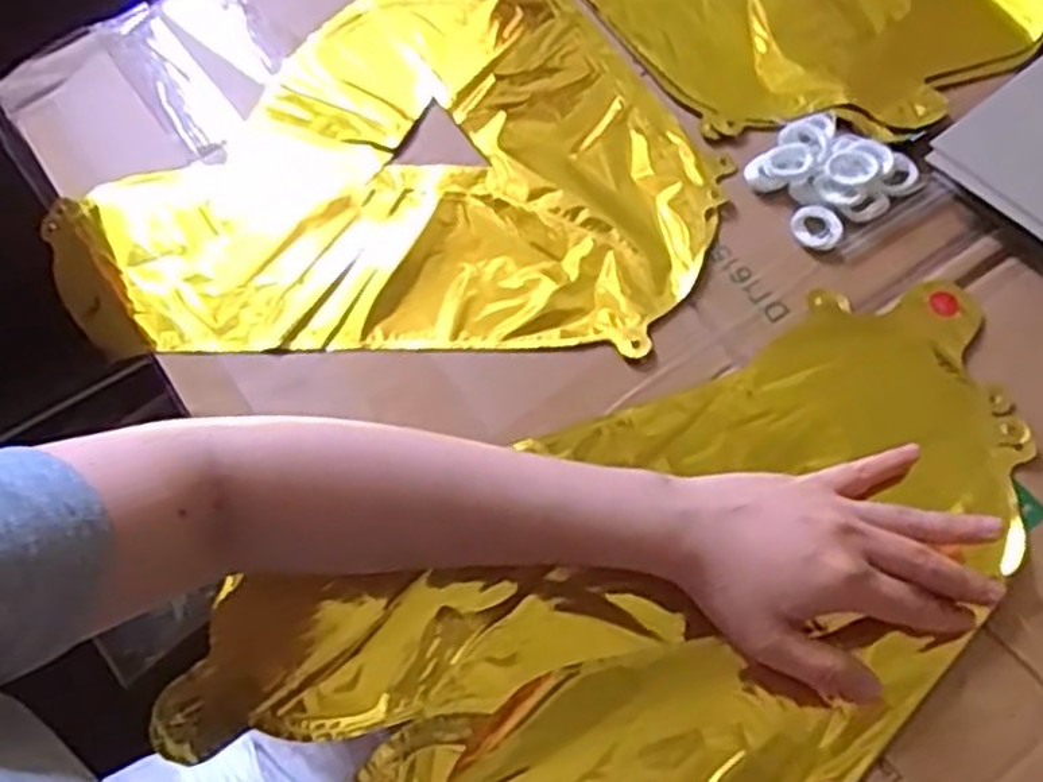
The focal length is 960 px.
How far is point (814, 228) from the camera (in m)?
0.52
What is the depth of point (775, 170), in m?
0.54
